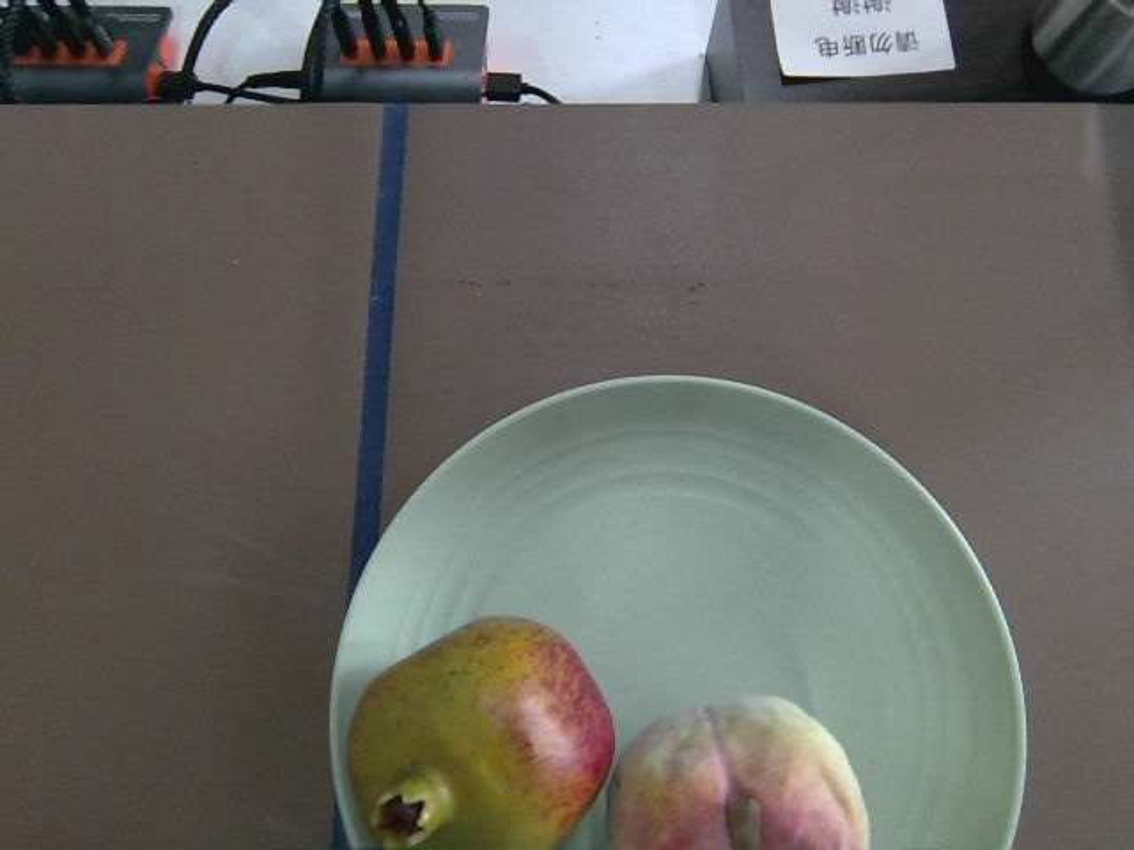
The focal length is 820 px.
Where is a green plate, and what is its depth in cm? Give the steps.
Position in the image: (722, 544)
Endpoints: (350, 610), (1002, 615)
Apparent size = √((1002 − 350)² + (615 − 610)²) = 652 px
True size ≈ 21.4 cm
Depth = focal length × true size ÷ apparent size = 820 × 21.4 ÷ 652 = 26.9 cm
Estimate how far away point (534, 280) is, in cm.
32.4
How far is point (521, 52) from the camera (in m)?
0.445
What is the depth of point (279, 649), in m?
0.303
